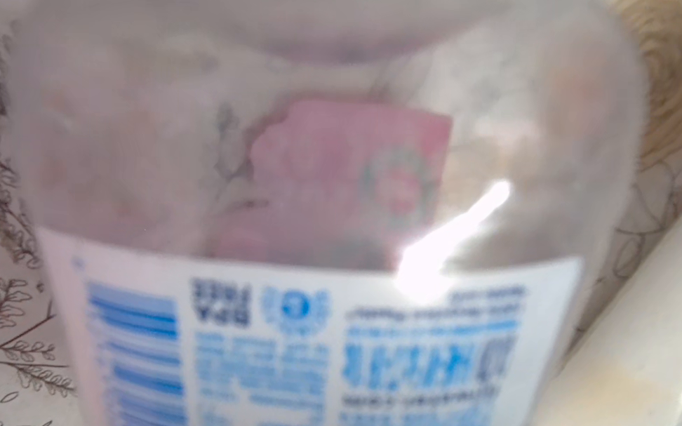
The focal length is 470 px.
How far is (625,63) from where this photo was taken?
106mm

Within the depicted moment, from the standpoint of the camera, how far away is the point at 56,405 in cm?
12.0

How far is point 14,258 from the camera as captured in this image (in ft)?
0.35

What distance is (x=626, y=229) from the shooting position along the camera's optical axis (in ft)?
0.39

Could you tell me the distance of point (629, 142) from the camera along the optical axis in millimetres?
112

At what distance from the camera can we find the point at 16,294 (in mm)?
109

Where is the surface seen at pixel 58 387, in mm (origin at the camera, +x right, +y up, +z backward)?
(-78, -45, -118)

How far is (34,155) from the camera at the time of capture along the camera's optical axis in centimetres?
9.8

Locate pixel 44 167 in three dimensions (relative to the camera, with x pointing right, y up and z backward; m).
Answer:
(-0.064, 0.009, -0.098)

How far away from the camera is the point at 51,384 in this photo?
0.12 metres

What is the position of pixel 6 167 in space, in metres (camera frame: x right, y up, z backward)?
(-0.074, 0.009, -0.099)

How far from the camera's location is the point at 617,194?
115 mm
